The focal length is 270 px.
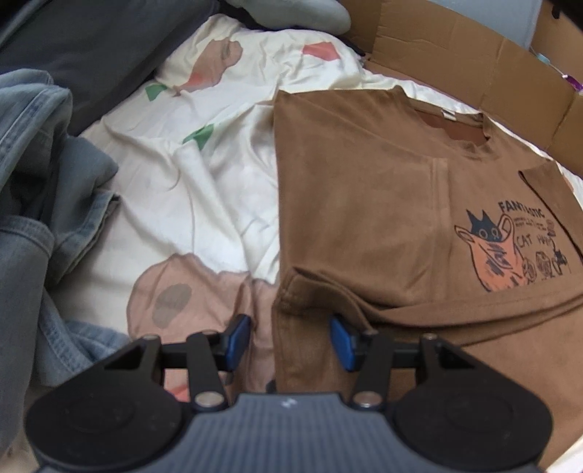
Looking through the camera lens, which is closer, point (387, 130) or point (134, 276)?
point (134, 276)

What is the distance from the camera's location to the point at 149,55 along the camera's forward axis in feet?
0.938

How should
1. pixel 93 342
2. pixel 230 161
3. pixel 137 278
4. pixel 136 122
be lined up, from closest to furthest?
pixel 93 342, pixel 137 278, pixel 230 161, pixel 136 122

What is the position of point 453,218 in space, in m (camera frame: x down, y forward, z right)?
(-0.034, 0.214, 0.154)

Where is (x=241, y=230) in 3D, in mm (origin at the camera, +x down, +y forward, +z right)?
(-18, 193, -34)

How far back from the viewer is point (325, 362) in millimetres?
140

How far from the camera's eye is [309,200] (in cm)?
20.5

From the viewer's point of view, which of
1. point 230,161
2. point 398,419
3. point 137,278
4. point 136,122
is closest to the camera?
point 398,419

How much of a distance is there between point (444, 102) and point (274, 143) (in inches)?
14.53

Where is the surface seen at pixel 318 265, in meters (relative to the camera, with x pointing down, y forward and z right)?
(0.007, 0.170, 0.019)

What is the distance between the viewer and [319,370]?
0.138 m

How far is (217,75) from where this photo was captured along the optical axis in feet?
1.058

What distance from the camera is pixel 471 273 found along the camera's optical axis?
0.182 metres

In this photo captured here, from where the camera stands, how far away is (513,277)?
0.590 ft

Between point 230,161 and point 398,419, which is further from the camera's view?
point 230,161

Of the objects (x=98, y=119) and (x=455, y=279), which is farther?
(x=98, y=119)

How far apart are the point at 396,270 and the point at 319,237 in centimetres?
6.0

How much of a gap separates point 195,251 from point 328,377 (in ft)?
0.382

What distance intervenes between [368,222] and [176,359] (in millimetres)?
167

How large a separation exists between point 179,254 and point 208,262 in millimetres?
25

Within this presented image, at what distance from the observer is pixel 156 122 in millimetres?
258

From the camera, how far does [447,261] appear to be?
0.610 ft

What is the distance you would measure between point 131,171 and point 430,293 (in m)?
0.275
